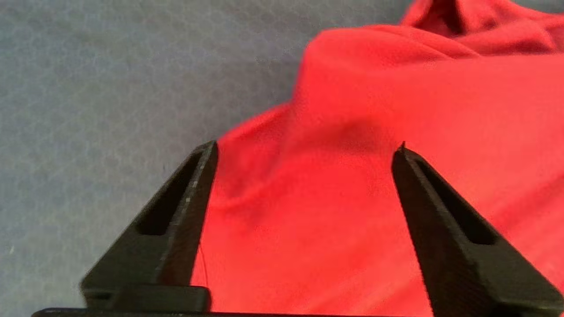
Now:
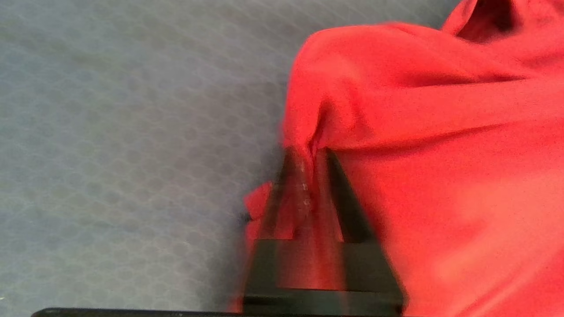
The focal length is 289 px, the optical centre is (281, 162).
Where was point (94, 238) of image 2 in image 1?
[96, 197]
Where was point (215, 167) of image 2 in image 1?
[204, 135]
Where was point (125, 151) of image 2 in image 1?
[124, 120]
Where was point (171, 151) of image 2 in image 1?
[164, 121]
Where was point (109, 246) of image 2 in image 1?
[109, 204]
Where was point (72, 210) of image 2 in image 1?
[75, 172]
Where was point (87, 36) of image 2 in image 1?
[89, 18]
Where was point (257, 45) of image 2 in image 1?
[240, 29]
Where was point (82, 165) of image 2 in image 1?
[84, 132]
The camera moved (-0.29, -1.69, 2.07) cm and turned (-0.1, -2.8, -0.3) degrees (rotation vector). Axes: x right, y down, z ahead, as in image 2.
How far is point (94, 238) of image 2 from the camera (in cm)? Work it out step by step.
In image 1: (96, 197)
Lens distortion: small
Corrected for the turn = (96, 197) rotated by (0.1, 2.8, 0.3) degrees = (115, 195)
Disparity in y = 195 - 238 = -43 px
Pixels from centre = 195 - 162 = 33 px
Depth = (focal length * move down - pixels from centre * move ahead) / disparity = (289 * (-1.69) - 33 * 2.07) / (-43) = (-488.41 - 68.31) / (-43) = -556.72 / (-43) = 12.9 cm
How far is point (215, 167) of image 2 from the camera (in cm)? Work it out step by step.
In image 1: (204, 135)
Lens distortion: small
Corrected for the turn = (204, 135) rotated by (0.1, 2.8, 0.3) degrees = (219, 134)
Disparity in y = 134 - 167 = -33 px
Pixels from centre = 134 - 162 = -28 px
Depth = (focal length * move down - pixels from centre * move ahead) / disparity = (289 * (-1.69) - (-28) * 2.07) / (-33) = (-488.41 - (-57.96)) / (-33) = -430.45 / (-33) = 13.0 cm
